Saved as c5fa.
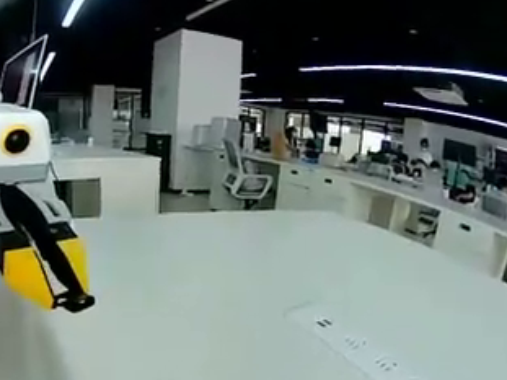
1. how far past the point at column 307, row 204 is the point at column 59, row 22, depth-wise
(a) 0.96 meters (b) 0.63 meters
a
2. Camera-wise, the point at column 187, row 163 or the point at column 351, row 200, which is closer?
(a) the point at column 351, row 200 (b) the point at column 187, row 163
a
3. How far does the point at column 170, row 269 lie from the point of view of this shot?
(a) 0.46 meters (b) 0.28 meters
a
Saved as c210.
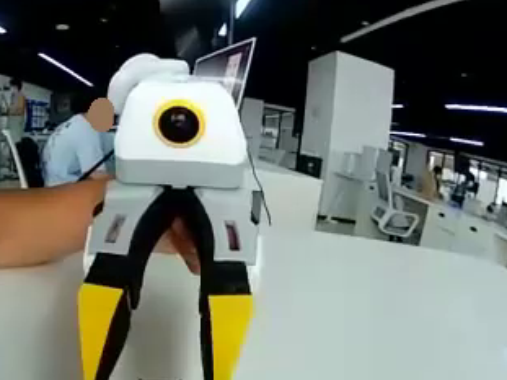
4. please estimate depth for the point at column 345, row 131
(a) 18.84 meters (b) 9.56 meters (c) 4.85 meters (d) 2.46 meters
c
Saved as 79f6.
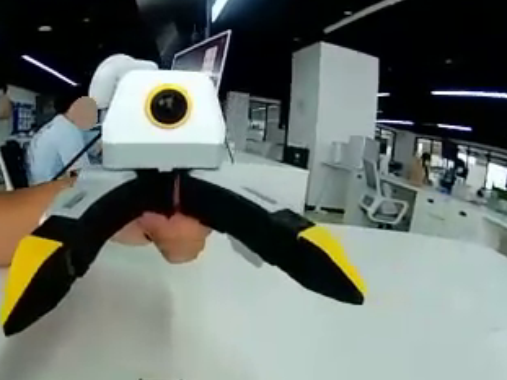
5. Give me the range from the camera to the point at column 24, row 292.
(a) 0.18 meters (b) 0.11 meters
b
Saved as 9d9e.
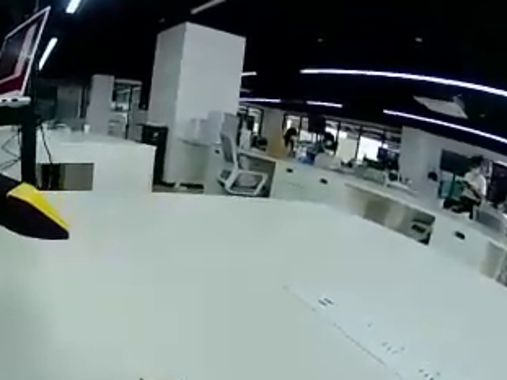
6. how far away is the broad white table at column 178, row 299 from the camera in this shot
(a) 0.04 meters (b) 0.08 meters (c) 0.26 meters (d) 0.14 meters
c
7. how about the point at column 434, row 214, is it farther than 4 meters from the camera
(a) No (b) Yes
a
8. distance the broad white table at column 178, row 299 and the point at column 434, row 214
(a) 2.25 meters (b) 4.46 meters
a
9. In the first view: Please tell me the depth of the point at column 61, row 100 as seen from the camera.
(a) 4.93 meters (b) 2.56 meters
a
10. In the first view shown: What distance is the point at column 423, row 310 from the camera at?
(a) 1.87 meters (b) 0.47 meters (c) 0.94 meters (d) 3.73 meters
b
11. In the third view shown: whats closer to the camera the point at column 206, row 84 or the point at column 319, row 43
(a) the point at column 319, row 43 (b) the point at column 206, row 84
b
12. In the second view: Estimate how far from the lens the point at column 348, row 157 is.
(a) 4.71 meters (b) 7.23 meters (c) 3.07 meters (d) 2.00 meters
a
